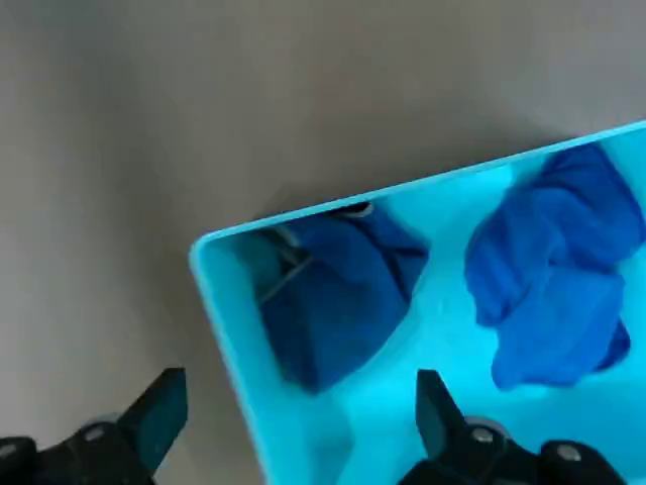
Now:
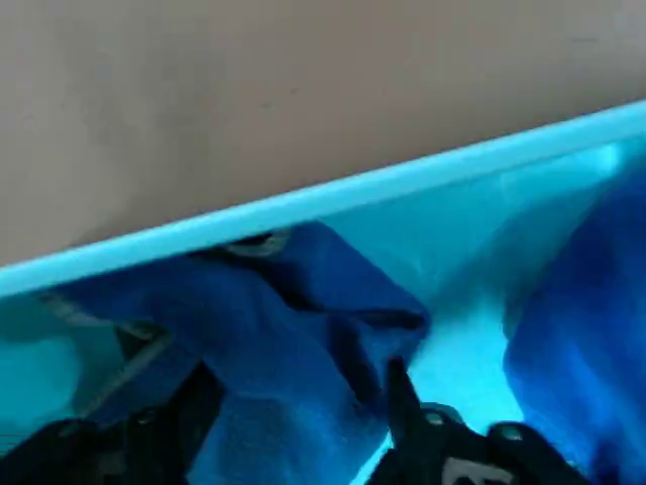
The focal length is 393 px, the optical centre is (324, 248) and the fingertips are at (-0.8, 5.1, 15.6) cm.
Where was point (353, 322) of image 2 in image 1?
[394, 253]
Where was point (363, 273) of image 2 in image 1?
[397, 231]
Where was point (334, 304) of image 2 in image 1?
[385, 245]
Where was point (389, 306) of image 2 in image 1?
[409, 246]
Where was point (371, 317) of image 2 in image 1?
[401, 253]
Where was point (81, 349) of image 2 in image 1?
[254, 270]
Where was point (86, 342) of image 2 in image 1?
[257, 266]
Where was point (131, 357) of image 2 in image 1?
[286, 271]
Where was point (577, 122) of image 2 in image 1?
[492, 163]
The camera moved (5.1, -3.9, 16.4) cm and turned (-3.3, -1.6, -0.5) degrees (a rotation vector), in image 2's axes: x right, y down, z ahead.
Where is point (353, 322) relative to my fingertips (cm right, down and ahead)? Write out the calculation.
Match in image 1: (394, 253)
Lens distortion: small
With the camera's turn undone = (394, 253) rotated by (3.3, 1.6, 0.5) degrees = (406, 231)
Disparity in y = 231 - 322 = -91 px
Pixels from centre = 231 - 248 = -17 px
Depth = (focal length * move down - pixels from centre * move ahead) / disparity = (393 * (-3.9) - (-17) * 16.4) / (-91) = (-1532.7 - (-278.8)) / (-91) = -1253.9 / (-91) = 13.8 cm
Right of the camera = (x - centre x) * depth / focal length = (353 - 324) * 13.8 / 393 = 1.0 cm
Down from the camera = (y - centre y) * depth / focal length = (322 - 248) * 13.8 / 393 = 2.6 cm
Offset = (right, down, depth) - fingertips = (1.0, 2.6, 13.8) - (-0.8, 5.1, 15.6) = (1.8, -2.5, -1.8) cm
Is that point where the fingertips would close? no
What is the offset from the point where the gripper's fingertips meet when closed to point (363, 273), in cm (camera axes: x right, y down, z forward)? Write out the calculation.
Match in image 1: (397, 231)
Lens distortion: small
With the camera's turn undone = (397, 231) rotated by (3.3, 1.6, 0.5) degrees = (409, 209)
Disparity in y = 209 - 273 = -64 px
Pixels from centre = 209 - 248 = -39 px
Depth = (focal length * move down - pixels from centre * move ahead) / disparity = (393 * (-3.9) - (-39) * 16.4) / (-64) = (-1532.7 - (-639.6)) / (-64) = -893.1 / (-64) = 14.0 cm
Right of the camera = (x - centre x) * depth / focal length = (363 - 324) * 14.0 / 393 = 1.4 cm
Down from the camera = (y - centre y) * depth / focal length = (273 - 248) * 14.0 / 393 = 0.9 cm
Offset = (right, down, depth) - fingertips = (1.4, 0.9, 14.0) - (-0.8, 5.1, 15.6) = (2.2, -4.2, -1.6) cm
Is that point where the fingertips would close? no
